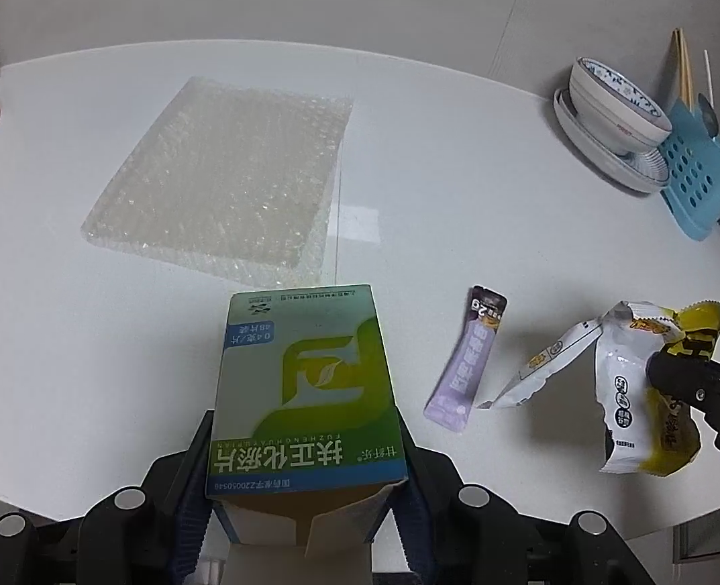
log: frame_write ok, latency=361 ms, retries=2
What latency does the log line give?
361 ms
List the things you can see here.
There is a green and blue box, a bubble-wrap sheet, a purple sachet, a white and yellow wrapper, stacked dishes, a blue holder with utensils, and black gripper parts.
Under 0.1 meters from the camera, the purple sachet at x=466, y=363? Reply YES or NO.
NO.
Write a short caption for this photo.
A black gripper holds a green and blue box over a white table with packaging on it.
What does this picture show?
It shows a white tabletop seen from above, with a carton held between black gripper fingers, wrappers and bubble wrap lying around, and some dishes at the upper right.
